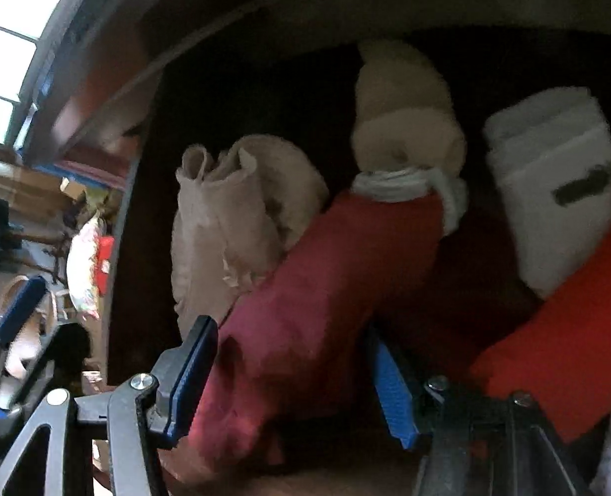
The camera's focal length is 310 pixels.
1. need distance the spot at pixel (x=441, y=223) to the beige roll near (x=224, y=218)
roughly 8.9 centimetres
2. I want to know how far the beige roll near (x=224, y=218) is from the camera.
Roughly 12.9 centimetres from the viewpoint.
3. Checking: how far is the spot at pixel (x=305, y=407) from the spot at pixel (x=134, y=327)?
Around 10.9 centimetres.
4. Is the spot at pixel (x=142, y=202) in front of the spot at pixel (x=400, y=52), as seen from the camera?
Nope.
